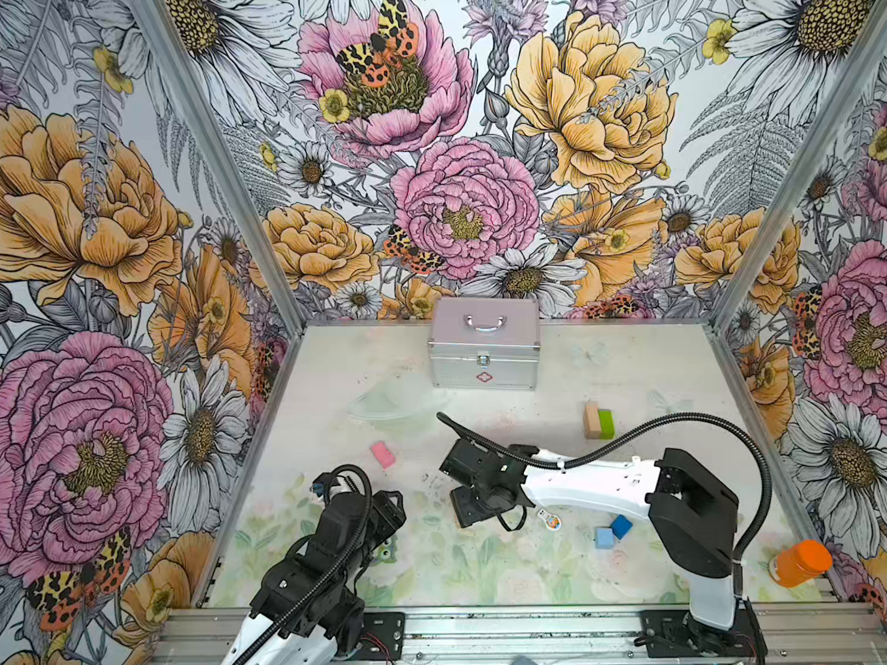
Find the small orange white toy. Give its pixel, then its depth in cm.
(552, 522), 86.7 cm
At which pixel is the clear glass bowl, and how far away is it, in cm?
(402, 409), 106.7 cm
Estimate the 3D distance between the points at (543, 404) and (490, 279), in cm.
35.8
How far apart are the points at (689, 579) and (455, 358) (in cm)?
62.5
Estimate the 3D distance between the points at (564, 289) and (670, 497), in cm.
80.2
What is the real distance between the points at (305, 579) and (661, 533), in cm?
43.1
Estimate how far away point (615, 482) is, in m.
0.53
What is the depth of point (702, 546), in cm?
46.8
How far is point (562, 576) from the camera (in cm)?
82.2
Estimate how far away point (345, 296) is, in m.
1.22
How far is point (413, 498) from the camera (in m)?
0.92
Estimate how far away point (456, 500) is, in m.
0.78
